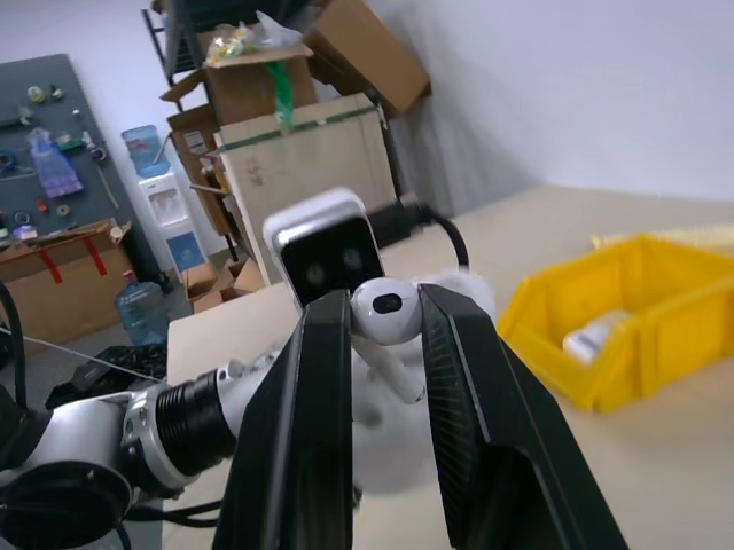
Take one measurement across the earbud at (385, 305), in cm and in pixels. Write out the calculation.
True size ≈ 1.6 cm
Edge pixels: (382, 277), (391, 344)
Size in pixels = √((391 − 382)² + (344 − 277)²) = 68 px
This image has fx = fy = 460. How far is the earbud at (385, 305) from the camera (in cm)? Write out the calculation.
Depth = focal length × true size ÷ size in pixels = 460 × 1.6 ÷ 68 = 10.8 cm
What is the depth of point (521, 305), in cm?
39.6
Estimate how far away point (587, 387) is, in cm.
33.6
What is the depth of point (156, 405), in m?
0.259
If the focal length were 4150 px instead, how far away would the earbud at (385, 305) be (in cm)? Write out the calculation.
Depth = focal length × true size ÷ size in pixels = 4150 × 1.6 ÷ 68 = 97.6 cm
